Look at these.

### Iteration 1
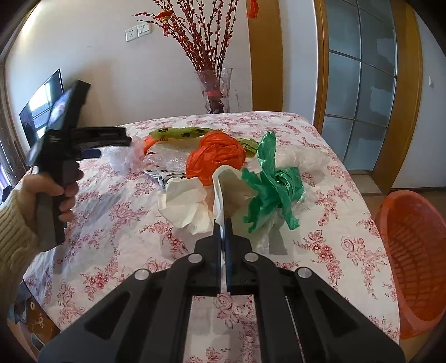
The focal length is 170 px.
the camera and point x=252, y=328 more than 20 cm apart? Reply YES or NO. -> NO

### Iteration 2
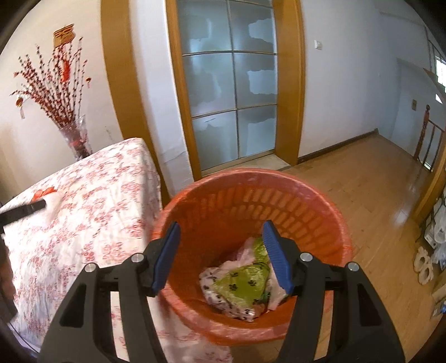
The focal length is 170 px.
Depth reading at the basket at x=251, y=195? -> 34.5 cm
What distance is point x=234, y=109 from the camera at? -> 137.1 cm

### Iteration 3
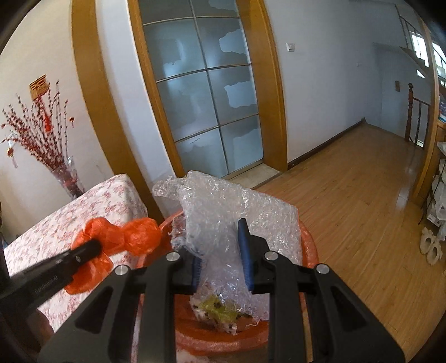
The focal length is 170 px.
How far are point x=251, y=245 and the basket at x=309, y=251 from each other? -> 16.7 cm
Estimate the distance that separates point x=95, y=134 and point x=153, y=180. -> 48.1 cm
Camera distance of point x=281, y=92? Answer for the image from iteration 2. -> 136.5 cm
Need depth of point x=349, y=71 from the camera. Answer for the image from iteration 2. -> 124.8 cm
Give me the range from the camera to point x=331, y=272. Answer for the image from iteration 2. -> 6.5 cm
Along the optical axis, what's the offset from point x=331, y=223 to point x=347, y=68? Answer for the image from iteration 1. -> 61.4 cm
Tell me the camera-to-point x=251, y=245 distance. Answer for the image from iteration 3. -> 9.0 cm
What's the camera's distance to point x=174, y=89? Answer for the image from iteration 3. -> 113.4 cm
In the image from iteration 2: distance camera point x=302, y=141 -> 150.4 cm
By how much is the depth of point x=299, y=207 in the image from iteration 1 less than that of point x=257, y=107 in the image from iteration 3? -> 135.2 cm
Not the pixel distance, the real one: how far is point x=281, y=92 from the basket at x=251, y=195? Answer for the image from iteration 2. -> 142.1 cm
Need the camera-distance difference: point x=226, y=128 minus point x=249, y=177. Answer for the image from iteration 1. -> 26.7 cm
